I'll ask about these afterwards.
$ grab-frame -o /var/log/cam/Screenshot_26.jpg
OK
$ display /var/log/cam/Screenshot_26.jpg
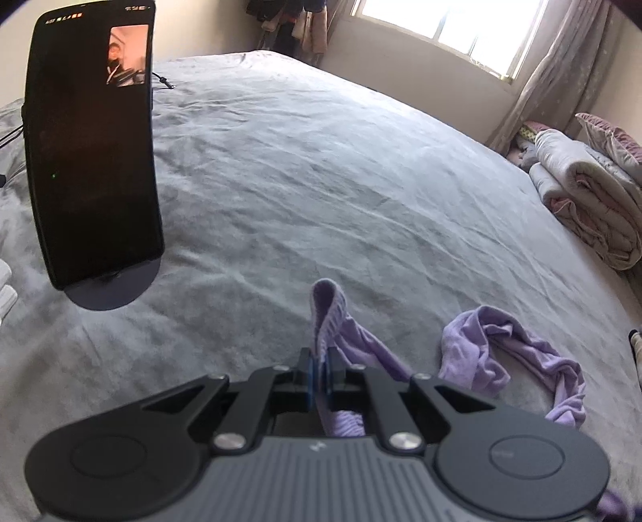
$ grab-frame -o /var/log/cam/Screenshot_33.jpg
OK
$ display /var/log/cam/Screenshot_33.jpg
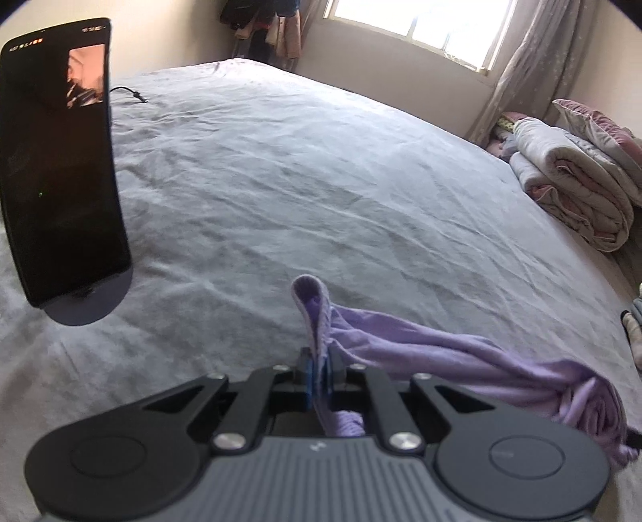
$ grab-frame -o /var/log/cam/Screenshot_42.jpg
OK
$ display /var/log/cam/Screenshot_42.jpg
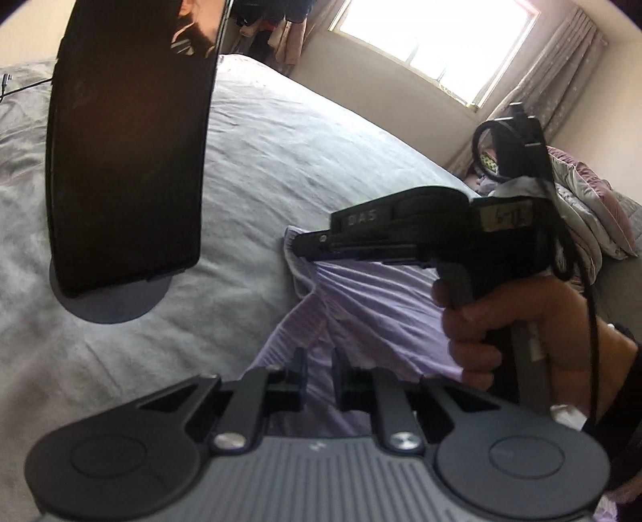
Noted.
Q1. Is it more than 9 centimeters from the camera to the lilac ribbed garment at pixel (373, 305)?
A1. Yes

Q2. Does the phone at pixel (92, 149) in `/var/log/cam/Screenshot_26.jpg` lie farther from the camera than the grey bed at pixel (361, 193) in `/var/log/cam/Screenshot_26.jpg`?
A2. No

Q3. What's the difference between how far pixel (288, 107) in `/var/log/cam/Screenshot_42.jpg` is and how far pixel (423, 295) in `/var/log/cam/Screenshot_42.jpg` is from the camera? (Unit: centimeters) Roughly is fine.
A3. 40

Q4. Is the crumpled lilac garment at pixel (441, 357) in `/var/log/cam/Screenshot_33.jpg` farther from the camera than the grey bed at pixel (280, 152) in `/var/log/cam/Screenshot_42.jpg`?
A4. No

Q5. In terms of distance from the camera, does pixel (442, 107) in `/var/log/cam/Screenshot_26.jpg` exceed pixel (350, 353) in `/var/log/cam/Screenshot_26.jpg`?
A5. Yes

